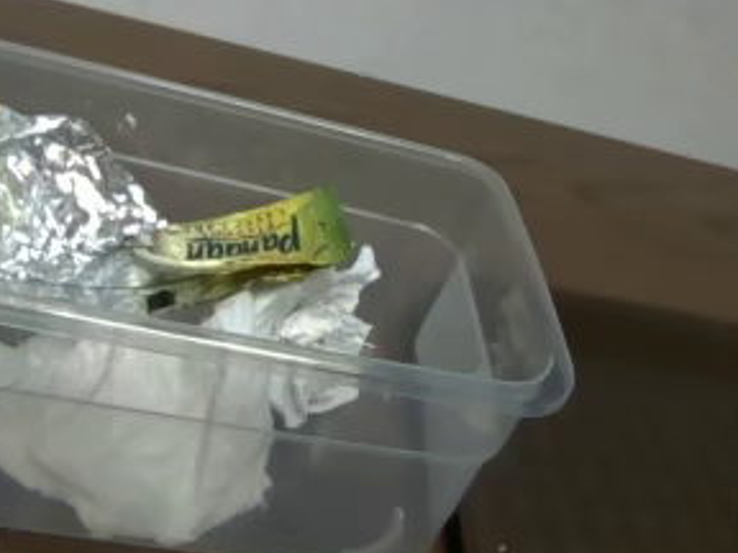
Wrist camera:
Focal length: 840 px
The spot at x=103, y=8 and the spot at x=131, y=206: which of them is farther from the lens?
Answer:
spot at x=103, y=8
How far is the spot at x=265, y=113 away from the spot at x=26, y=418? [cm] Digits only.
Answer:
14
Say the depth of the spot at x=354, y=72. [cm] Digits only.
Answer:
61
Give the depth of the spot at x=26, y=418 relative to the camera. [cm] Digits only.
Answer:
22
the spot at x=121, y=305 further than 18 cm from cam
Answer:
yes
